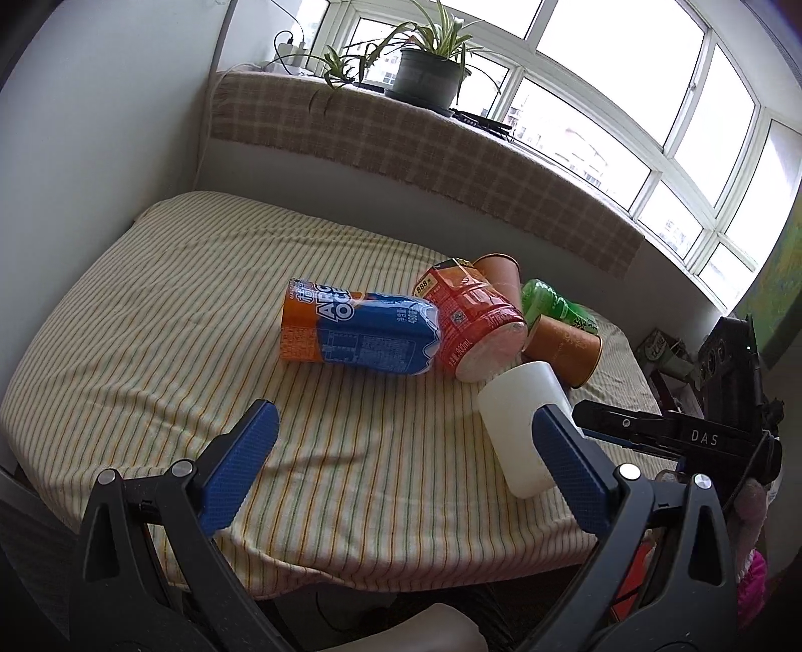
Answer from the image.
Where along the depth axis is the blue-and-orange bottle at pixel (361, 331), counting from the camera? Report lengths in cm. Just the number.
21.7

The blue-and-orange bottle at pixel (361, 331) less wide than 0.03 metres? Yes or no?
no

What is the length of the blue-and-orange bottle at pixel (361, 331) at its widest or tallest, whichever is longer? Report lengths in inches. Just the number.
4.6

